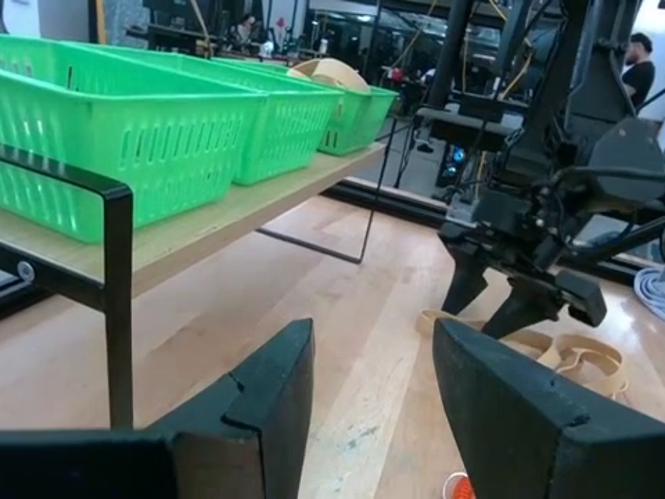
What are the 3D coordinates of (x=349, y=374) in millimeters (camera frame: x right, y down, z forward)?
(14, 99, 352)

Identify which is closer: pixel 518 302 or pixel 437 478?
pixel 437 478

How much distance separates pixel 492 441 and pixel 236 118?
0.594 ft

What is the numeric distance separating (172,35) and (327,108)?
11.170 ft

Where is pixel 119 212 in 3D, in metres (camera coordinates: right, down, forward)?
(-0.067, -0.012, 0.141)

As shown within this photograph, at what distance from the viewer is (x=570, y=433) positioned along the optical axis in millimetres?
56

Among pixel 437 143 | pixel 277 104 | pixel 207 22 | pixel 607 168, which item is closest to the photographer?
pixel 277 104

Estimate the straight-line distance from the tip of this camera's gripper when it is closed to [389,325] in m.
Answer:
0.326

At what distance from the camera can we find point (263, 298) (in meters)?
0.429

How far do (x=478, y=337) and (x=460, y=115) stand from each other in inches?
47.46

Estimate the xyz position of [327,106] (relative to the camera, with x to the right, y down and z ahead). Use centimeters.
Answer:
(-0.3, -9.9, 31.0)

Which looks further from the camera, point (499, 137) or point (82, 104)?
point (499, 137)

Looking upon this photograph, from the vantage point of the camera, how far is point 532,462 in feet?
0.206

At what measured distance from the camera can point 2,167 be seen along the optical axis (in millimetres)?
162

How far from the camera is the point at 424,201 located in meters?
0.749

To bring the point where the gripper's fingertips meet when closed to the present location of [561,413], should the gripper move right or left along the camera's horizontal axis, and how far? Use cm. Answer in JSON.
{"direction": "right", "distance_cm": 2.1}

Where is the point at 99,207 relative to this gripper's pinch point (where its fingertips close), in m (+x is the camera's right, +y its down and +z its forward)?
(-0.090, -0.035, 0.043)

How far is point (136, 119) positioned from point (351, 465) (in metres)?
0.229

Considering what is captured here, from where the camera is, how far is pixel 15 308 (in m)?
0.347

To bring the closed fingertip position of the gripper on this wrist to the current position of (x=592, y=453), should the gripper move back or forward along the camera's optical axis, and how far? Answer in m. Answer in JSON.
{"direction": "back", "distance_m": 0.059}

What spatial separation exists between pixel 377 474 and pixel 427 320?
0.193m

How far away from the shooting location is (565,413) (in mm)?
60

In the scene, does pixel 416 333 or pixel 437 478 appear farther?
pixel 416 333

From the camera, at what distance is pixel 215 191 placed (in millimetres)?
228

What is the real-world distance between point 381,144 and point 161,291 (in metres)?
0.266

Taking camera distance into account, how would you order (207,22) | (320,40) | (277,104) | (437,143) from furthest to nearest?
1. (320,40)
2. (207,22)
3. (437,143)
4. (277,104)

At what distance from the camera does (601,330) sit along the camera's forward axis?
495 mm
